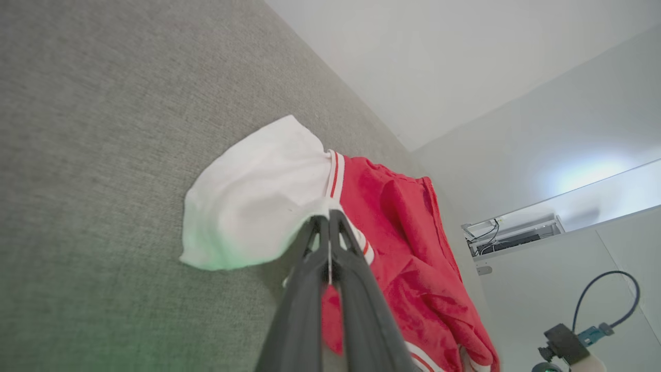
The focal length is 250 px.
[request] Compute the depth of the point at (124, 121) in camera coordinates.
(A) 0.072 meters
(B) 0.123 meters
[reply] B
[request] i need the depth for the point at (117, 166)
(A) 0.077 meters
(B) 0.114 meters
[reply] B
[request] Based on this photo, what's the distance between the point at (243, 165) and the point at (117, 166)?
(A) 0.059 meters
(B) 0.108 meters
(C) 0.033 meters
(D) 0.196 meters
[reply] A
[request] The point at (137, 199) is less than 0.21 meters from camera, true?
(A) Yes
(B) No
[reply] A
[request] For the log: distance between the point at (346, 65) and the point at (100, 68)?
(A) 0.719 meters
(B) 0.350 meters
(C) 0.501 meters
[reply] C
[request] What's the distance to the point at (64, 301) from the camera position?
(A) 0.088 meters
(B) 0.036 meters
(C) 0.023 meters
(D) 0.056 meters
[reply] A
